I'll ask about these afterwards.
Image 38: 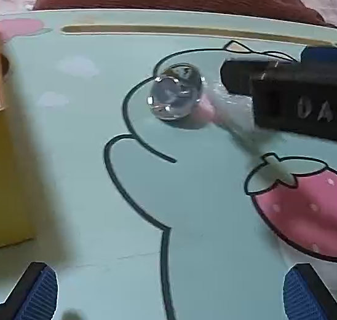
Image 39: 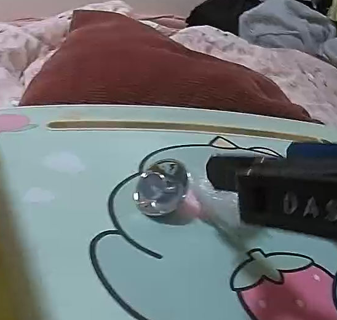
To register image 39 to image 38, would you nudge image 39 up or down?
up
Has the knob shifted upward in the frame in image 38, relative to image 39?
yes
